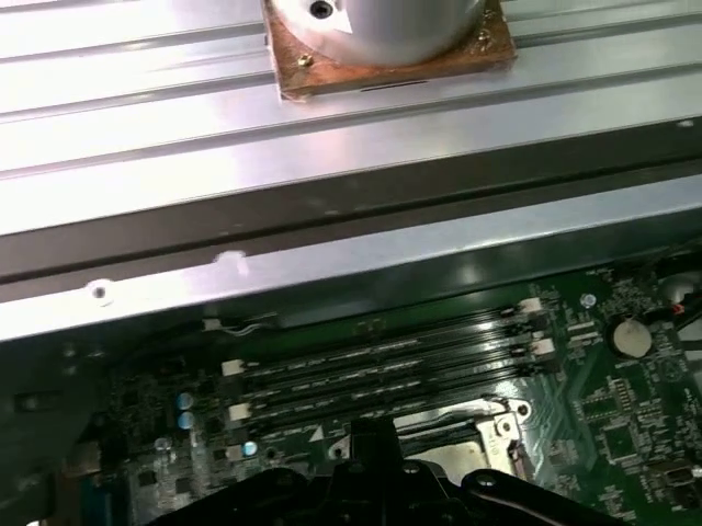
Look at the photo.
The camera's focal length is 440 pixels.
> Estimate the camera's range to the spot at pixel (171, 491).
20.2 centimetres.
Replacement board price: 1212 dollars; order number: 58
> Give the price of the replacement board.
The replacement board costs 1212 dollars.
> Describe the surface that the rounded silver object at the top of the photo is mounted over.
A grooved metal surface
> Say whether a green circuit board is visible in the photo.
Yes, it is
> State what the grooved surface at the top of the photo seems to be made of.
It seems to be made of bare metal, probably aluminium.
